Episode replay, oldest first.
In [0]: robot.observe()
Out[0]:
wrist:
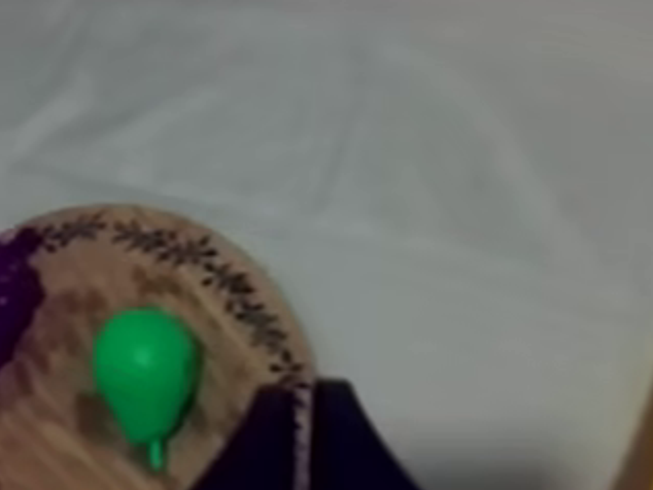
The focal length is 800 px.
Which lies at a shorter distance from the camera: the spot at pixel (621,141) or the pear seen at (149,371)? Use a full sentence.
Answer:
Measured from the camera, the closer of the spot at pixel (621,141) and the pear seen at (149,371) is the pear seen at (149,371).
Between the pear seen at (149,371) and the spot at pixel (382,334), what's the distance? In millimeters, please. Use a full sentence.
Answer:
The estimated distance from the spot at pixel (382,334) to the pear seen at (149,371) is 141 millimeters.
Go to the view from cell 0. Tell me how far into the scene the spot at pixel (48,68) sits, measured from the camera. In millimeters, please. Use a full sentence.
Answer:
The spot at pixel (48,68) lies at roughly 603 millimeters from the camera.
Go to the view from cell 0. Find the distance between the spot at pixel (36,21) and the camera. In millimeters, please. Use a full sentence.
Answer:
The estimated depth of the spot at pixel (36,21) from the camera is 627 millimeters.
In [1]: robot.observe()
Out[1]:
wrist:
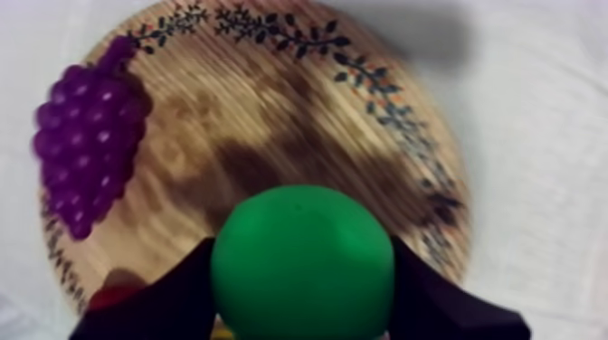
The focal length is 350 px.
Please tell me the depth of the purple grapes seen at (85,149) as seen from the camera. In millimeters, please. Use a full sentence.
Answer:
The z-distance from the camera to the purple grapes seen at (85,149) is 159 millimeters.
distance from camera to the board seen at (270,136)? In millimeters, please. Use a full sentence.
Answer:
As far as I can tell, the board seen at (270,136) is 194 millimeters from the camera.
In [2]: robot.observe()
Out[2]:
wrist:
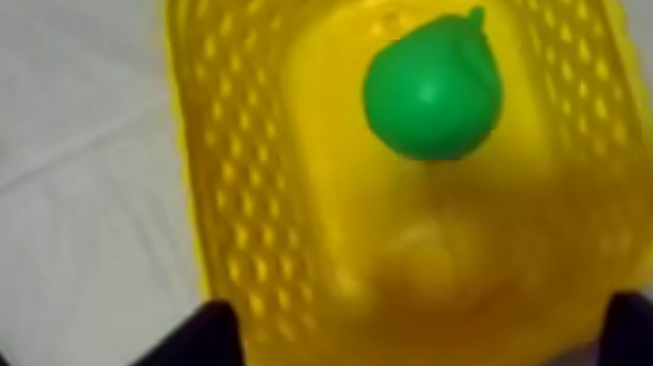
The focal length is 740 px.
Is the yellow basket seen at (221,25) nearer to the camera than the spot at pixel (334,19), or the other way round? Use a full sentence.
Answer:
Of the spot at pixel (334,19) and the yellow basket seen at (221,25), the camera is closer to the yellow basket seen at (221,25).
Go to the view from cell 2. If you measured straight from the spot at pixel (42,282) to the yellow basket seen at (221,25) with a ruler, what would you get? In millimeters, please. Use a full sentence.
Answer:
Measured point to point, the spot at pixel (42,282) and the yellow basket seen at (221,25) are 193 millimeters apart.
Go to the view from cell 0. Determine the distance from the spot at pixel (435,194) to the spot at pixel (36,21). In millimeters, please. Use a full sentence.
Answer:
The distance of the spot at pixel (435,194) from the spot at pixel (36,21) is about 369 millimeters.
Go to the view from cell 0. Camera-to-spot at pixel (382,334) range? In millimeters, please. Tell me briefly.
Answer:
The depth of the spot at pixel (382,334) is 481 millimeters.
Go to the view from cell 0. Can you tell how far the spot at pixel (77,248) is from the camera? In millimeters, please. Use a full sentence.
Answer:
The spot at pixel (77,248) appears at a camera distance of 520 millimeters.
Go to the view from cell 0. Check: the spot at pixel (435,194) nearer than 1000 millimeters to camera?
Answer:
Yes
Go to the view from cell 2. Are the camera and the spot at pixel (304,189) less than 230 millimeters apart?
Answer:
No
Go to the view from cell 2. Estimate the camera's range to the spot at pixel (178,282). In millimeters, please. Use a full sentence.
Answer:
As far as I can tell, the spot at pixel (178,282) is 383 millimeters from the camera.
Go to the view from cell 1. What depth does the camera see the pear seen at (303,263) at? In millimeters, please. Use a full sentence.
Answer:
The pear seen at (303,263) lies at roughly 100 millimeters from the camera.
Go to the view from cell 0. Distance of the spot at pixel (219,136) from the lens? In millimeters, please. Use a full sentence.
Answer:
The spot at pixel (219,136) lies at roughly 555 millimeters from the camera.
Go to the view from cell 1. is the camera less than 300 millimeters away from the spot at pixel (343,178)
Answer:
Yes
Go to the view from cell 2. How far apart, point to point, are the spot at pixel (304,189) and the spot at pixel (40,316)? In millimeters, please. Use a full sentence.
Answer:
The spot at pixel (304,189) and the spot at pixel (40,316) are 179 millimeters apart.
